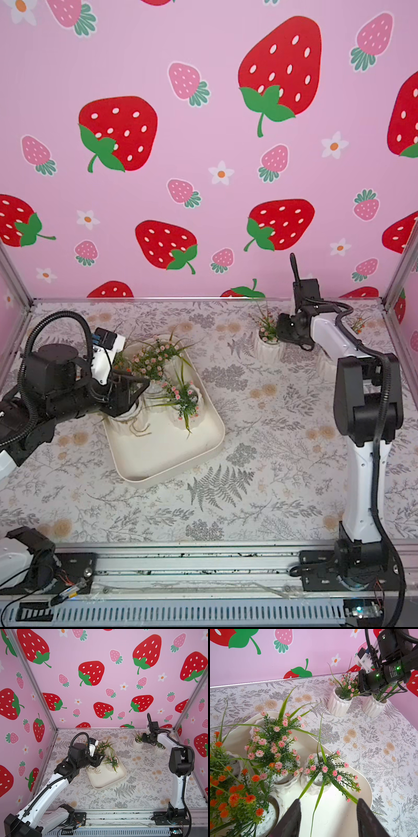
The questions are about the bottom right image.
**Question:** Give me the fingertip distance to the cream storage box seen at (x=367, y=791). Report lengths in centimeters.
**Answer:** 23.7 cm

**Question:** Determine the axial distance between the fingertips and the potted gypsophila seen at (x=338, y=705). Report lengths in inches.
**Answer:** 15.3 in

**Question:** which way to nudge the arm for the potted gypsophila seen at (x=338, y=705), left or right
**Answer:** right

